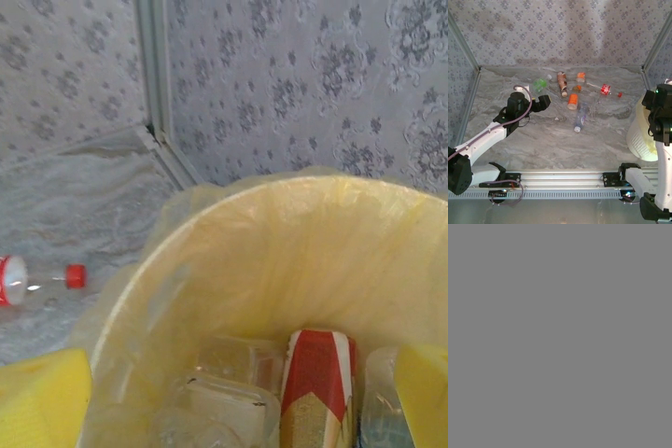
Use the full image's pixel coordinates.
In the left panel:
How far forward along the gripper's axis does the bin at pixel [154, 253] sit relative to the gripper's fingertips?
About 8.8cm, forward only.
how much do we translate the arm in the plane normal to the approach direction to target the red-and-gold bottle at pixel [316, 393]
6.7cm to the right and 19.3cm down.
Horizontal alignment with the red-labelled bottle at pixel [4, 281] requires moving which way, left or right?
Left for the red-labelled bottle at pixel [4, 281].
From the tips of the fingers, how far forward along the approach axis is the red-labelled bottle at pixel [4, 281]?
Something like 28.1cm.
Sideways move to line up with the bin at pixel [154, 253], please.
4.2cm to the left to line up with the bin at pixel [154, 253].
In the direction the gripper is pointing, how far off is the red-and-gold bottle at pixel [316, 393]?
Approximately 15.1cm.
